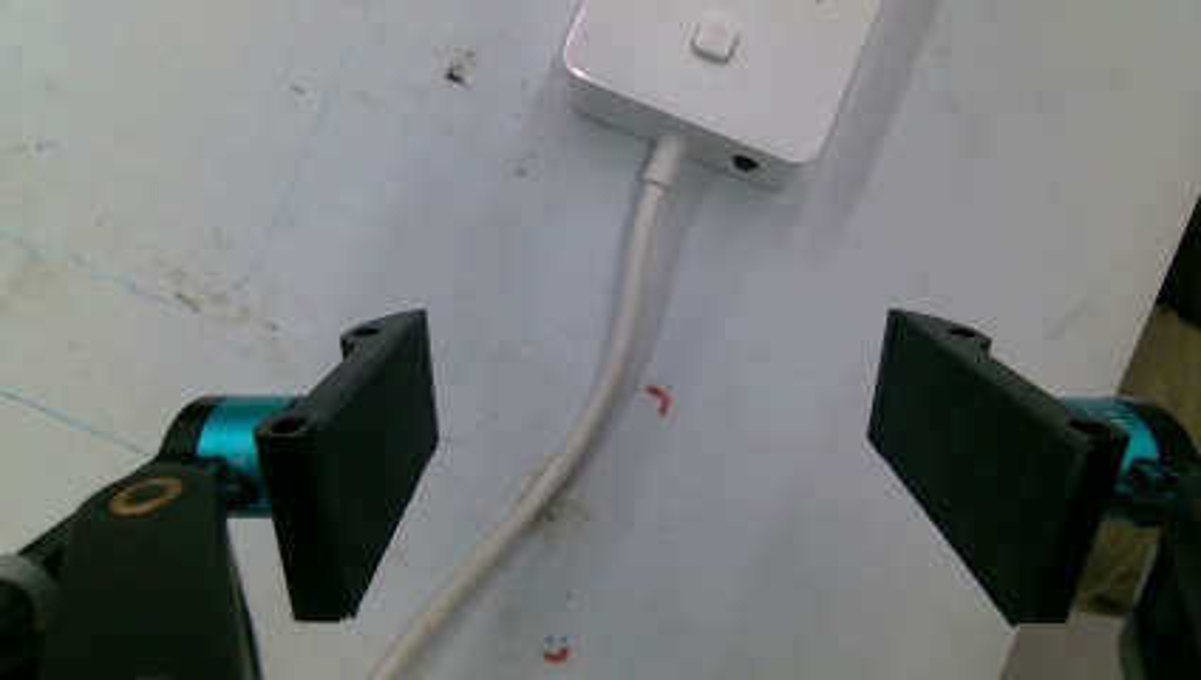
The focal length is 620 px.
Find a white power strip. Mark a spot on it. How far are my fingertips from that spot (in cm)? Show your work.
Where the fingertips would meet: pixel (653, 380), depth ≈ 11.4 cm
White power strip: pixel (726, 72), depth ≈ 18.9 cm
Forward = object depth − fingertip depth = 18.9 − 11.4 = 7.5 cm
Right of the fingertips ≈ 2.9 cm
Down from the fingertips ≈ -9.0 cm
Total distance = √(forward² + right² + down²) = √(7.5² + 2.9² + (-9.0)²) = 12.1 cm
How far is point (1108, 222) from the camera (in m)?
0.213
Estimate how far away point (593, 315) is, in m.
0.217
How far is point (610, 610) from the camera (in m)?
0.214
